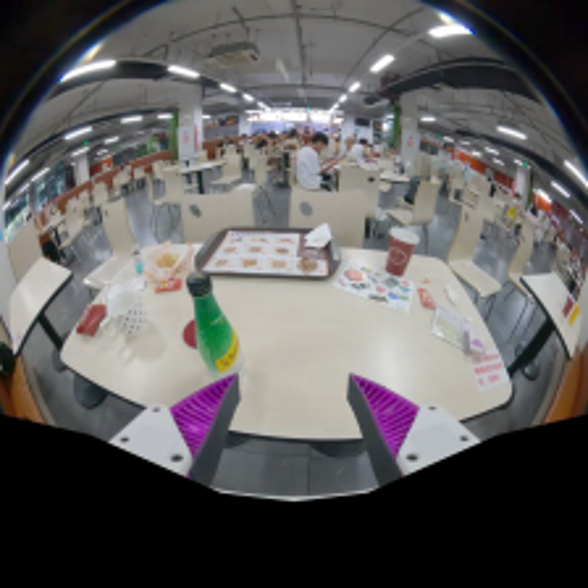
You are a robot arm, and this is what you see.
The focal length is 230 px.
Does the light tabletop near (303, 355) lie beyond 20 centimeters of the camera?
Options: Yes | No
Answer:
Yes
how far is the light tabletop near (303, 355) from the point at (135, 216) in real life
Options: 413.6 centimeters | 226.9 centimeters
Answer:
413.6 centimeters
Looking at this photo, what's the depth of the point at (135, 216)?
Options: 555.5 centimeters | 994.6 centimeters | 1781.0 centimeters | 310.2 centimeters
Answer:
310.2 centimeters
What distance separates the point at (321, 135) from the camera?
Options: 216.1 centimeters | 435.0 centimeters
Answer:
216.1 centimeters
From where the camera stands, is the point at (122, 421) or the point at (387, 423) closer?
Options: the point at (122, 421) | the point at (387, 423)
Answer:
the point at (387, 423)
So how far away from us is the point at (129, 376) in this picture?
Options: 21.5 centimeters | 36.4 centimeters | 12.7 centimeters
Answer:
36.4 centimeters
Tell me the distance between the point at (347, 114) and the point at (318, 326).
Options: 351.4 centimeters | 722.8 centimeters | 1486.5 centimeters | 3057.2 centimeters
Answer:
722.8 centimeters
how far apart the point at (321, 135) and the point at (387, 423)
Options: 280.1 centimeters | 166.8 centimeters
Answer:
280.1 centimeters
